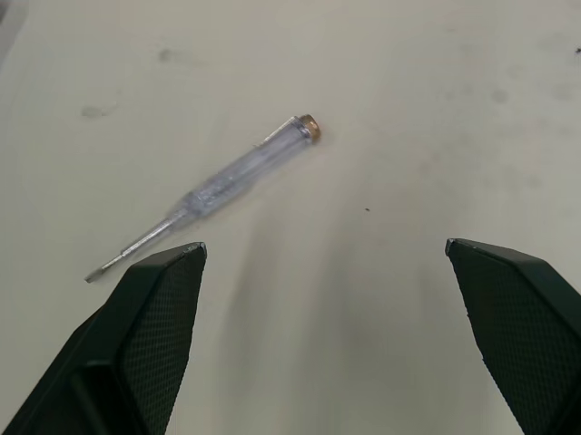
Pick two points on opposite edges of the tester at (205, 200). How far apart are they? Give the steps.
Actual span ~ 13.5 cm
Edges: (96, 279), (315, 121)
Span in pixels = sqrt((315 - 96)**2 + (279 - 121)**2) = 270 px
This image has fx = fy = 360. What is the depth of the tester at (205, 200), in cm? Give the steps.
Distance = focal length * actual span / span in pixels = 360 * 13.5 / 270 = 18.0 cm
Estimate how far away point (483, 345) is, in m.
0.08
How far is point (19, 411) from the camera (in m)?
0.05
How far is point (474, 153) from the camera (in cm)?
16.2
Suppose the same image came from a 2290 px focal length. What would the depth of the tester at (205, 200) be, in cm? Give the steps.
Distance = focal length * actual span / span in pixels = 2290 * 13.5 / 270 = 114.5 cm
